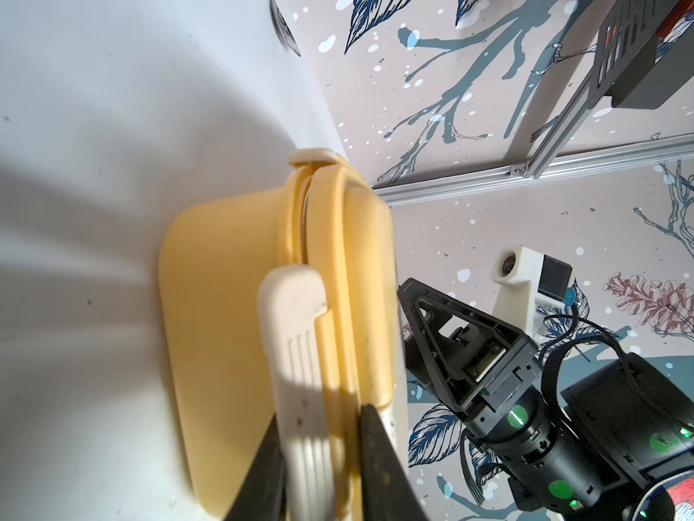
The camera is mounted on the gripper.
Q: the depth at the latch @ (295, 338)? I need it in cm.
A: Around 6.7cm
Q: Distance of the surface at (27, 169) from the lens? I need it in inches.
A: Around 2.7in
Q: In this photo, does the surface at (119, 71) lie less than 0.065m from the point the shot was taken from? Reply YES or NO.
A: NO
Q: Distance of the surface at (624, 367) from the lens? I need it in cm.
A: Around 23.7cm
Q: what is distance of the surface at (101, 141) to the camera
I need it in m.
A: Around 0.089m
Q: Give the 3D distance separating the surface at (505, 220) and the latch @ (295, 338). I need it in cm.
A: Around 83.0cm
